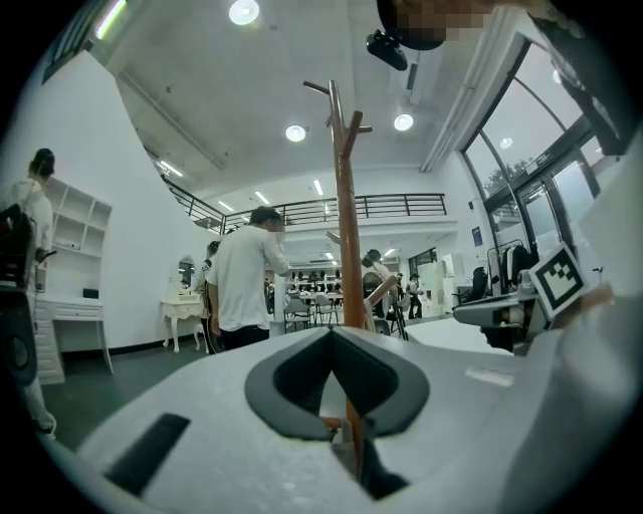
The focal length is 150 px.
Find a rack and give the pixel.
Answer: column 347, row 222
Which of these is closer to the viewer: point column 437, row 153 or point column 353, row 295?
Answer: Point column 353, row 295
Nearer to camera: point column 420, row 127, or point column 256, row 194?
Answer: Point column 420, row 127
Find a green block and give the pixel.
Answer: Not visible
